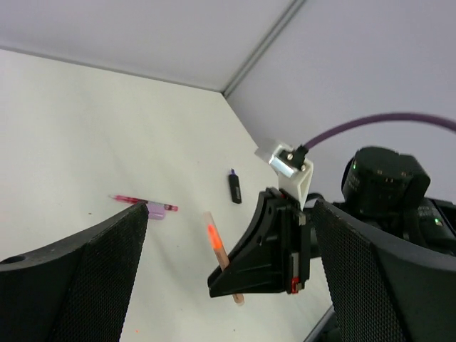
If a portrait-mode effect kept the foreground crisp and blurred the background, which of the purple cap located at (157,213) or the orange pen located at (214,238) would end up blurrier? The purple cap.
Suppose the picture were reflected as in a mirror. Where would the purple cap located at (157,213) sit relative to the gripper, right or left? Right.
